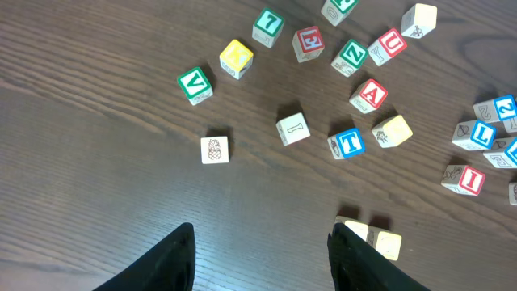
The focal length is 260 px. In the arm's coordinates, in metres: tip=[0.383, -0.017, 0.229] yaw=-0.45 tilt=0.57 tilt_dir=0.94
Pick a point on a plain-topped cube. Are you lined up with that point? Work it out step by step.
Plain-topped cube: pixel (418, 18)
Spot straight below the gripper: (236, 192)
Gap right in the image ≈ 0.230 m
Gap up in the image ≈ 0.228 m
Image right, in the arm's axes = (cos(yaw), sin(yaw)) = (cos(-0.45), sin(-0.45)) = (0.900, -0.435)
Image up, in the arm's axes = (-sin(yaw), cos(yaw)) = (0.435, 0.900)
Move = gap right * image right + gap up * image up = 0.230 * (0.900, -0.435) + 0.228 * (0.435, 0.900) = (0.306, 0.105) m
New position = tip + move = (0.383, -0.017) + (0.306, 0.105) = (0.689, 0.088) m
Length of the move = sqrt(0.306^2 + 0.105^2) = 0.324 m
Lined up (within 0.02 m)? 0.324 >= 0.02, so no
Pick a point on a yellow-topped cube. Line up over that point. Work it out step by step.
Yellow-topped cube: pixel (236, 56)
Spot straight below the gripper: (236, 192)
Gap right in the image ≈ -0.006 m
Gap up in the image ≈ 0.162 m
Image right, in the arm's axes = (cos(yaw), sin(yaw)) = (cos(-0.45), sin(-0.45)) = (0.900, -0.435)
Image up, in the arm's axes = (-sin(yaw), cos(yaw)) = (0.435, 0.900)
Move = gap right * image right + gap up * image up = -0.006 * (0.900, -0.435) + 0.162 * (0.435, 0.900) = (0.065, 0.148) m
New position = tip + move = (0.383, -0.017) + (0.065, 0.148) = (0.448, 0.131) m
Length of the move = sqrt(0.065^2 + 0.148^2) = 0.162 m
Lined up to begin with (within 0.02 m)? 0.162 >= 0.02, so no
